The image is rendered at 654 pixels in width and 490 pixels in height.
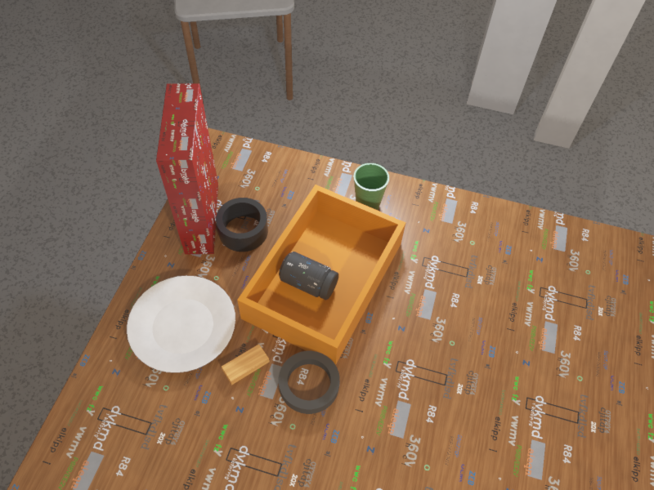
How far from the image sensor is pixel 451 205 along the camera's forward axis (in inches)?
52.86

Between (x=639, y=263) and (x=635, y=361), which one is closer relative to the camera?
(x=635, y=361)

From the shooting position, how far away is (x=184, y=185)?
107.5 cm

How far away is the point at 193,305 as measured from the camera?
1.191m

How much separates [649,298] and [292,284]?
2.300 feet

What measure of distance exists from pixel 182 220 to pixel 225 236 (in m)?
0.104

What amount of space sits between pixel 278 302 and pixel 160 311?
22.2 cm

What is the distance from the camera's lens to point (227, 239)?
1.239 m

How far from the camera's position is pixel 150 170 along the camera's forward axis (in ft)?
8.067

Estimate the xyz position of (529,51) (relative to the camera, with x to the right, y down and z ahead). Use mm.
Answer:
(776, -745, 2401)

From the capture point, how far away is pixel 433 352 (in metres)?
1.155

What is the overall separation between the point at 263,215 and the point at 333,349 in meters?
0.326

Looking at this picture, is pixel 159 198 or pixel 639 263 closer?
pixel 639 263

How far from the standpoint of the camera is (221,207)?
1.265 meters

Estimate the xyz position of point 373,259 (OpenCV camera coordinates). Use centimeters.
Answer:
(9.3, 2.9, 125.9)

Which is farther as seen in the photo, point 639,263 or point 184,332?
point 639,263

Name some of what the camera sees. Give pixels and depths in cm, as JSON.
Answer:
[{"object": "jar", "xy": [308, 275], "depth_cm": 116.6}, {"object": "plate", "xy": [181, 323], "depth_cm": 116.9}, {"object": "block", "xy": [245, 364], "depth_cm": 111.4}, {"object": "box", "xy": [188, 167], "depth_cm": 103.6}]

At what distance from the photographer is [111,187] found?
240.7cm
